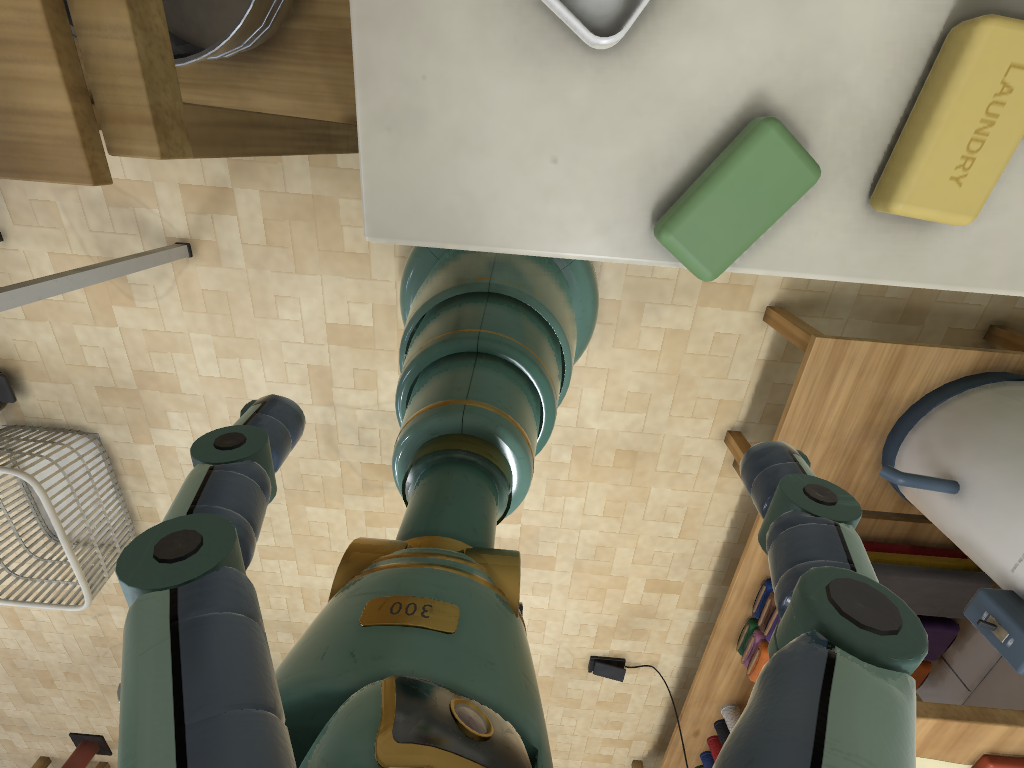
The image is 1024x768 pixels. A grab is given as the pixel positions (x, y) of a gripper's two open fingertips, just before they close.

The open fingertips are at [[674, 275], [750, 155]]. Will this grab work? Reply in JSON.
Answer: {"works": false, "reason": "finger_hits_object"}

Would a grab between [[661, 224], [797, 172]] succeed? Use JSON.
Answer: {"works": false, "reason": "too_narrow"}

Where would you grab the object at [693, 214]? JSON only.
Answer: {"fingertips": [[687, 161], [761, 239]]}

